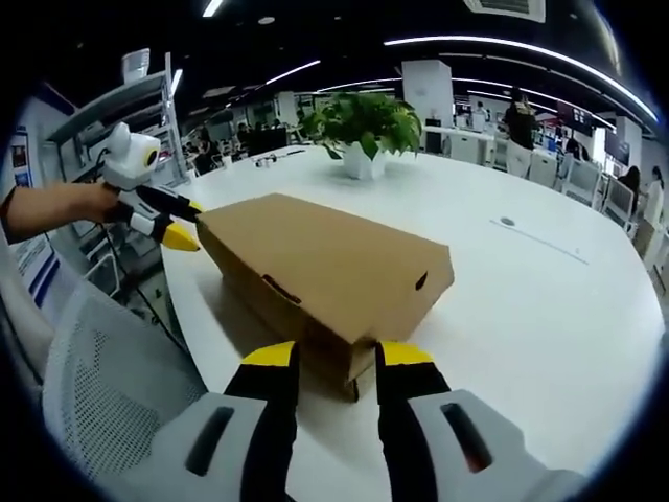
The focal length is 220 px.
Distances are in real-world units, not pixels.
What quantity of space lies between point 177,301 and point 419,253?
14.45 inches

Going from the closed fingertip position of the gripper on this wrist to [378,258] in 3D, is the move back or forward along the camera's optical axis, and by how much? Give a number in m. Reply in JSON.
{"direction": "forward", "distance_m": 0.020}

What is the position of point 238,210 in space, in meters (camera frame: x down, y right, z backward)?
(-0.044, -0.116, -0.245)

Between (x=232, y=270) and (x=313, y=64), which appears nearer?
(x=232, y=270)

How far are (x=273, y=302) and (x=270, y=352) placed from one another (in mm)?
48

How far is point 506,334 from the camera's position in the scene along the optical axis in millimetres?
192

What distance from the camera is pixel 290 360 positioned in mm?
90

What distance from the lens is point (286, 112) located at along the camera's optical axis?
5586 mm

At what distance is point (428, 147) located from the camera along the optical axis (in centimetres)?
431.8

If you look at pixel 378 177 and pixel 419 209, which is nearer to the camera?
pixel 419 209

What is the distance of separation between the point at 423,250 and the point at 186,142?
6.641m

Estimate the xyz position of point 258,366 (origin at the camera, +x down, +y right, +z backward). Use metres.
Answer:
(0.052, -0.034, -0.082)

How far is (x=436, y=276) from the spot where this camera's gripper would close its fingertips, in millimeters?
77

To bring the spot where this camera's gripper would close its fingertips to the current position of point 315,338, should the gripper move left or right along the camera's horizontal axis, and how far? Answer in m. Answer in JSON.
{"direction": "left", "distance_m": 0.023}

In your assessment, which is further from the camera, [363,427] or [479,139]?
[479,139]

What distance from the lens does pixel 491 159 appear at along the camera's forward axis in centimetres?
228.4

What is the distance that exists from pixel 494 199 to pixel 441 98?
542.0cm

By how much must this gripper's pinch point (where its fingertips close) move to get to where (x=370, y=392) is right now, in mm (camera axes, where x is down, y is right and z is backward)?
(82, 22, -47)

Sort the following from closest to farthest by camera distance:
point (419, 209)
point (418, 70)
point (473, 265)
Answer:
point (473, 265)
point (419, 209)
point (418, 70)

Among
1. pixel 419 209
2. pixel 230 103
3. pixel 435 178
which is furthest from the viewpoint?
pixel 230 103

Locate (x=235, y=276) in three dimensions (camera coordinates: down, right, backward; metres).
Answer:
(0.026, -0.088, -0.179)

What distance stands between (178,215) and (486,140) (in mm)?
3294

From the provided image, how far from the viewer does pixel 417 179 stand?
65.9 centimetres

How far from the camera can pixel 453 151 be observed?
2578mm

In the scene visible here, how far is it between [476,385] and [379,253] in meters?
0.173

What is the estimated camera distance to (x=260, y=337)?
23.8 centimetres

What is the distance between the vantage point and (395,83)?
184.74 inches
